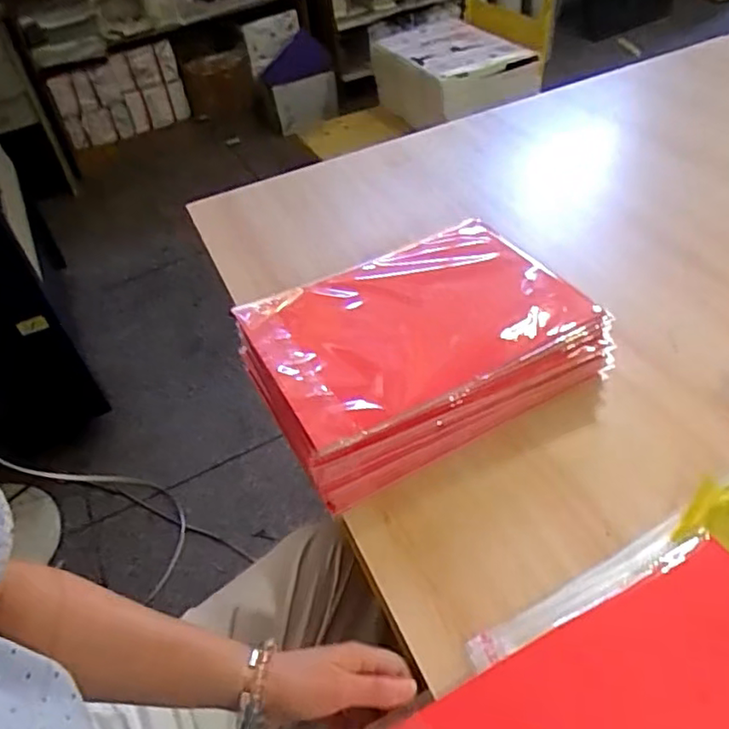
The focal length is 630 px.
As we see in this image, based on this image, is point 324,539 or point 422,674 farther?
point 324,539

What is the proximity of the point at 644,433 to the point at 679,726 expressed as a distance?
0.25 metres

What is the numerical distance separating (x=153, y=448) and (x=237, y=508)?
28.1 cm

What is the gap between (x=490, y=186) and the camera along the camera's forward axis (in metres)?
0.89

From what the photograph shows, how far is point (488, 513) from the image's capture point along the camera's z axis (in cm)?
52.4

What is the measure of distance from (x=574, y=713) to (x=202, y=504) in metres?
1.18

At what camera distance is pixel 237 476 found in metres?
1.51

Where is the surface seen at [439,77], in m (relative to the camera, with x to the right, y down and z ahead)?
(0.243, -0.936, 2.053)

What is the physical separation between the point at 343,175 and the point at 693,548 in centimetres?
69.0

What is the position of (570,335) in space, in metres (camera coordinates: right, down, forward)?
(0.185, -0.026, 0.566)

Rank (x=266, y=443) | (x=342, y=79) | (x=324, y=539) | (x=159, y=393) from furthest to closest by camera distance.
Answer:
(x=342, y=79), (x=159, y=393), (x=266, y=443), (x=324, y=539)

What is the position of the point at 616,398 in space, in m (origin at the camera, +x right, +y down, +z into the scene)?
(0.242, 0.033, 0.603)

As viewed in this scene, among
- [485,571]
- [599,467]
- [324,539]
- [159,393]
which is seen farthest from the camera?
[159,393]

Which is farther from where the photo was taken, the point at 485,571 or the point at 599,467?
the point at 599,467

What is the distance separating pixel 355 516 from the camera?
0.53 metres

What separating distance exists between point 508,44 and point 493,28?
15.3cm

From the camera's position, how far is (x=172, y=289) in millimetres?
2134

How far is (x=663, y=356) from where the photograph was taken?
621 millimetres

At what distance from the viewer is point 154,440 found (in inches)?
61.49

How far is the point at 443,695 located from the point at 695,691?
0.16m

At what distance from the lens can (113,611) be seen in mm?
435

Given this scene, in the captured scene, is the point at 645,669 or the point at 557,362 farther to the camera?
the point at 557,362

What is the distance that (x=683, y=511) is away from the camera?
0.50 m
